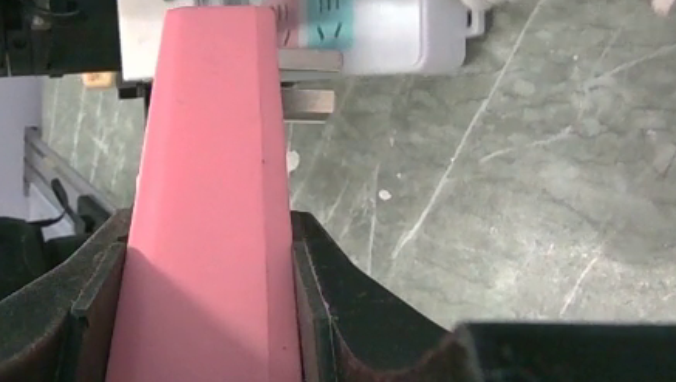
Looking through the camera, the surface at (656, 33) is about 24.9 centimeters away.
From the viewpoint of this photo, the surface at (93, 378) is 9.2 centimeters away.
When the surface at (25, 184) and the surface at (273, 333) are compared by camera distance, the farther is the surface at (25, 184).
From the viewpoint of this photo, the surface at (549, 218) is 29.0 centimeters away.
